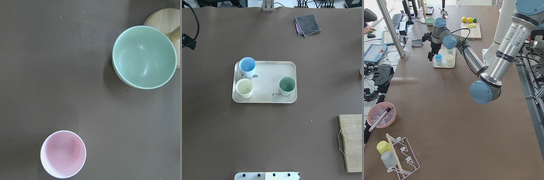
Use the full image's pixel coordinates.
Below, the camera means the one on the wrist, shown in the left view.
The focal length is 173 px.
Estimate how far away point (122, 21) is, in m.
0.423
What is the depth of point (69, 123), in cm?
37.9
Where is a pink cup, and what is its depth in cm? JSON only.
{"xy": [63, 154], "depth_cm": 36.6}
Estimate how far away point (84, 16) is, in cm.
41.9
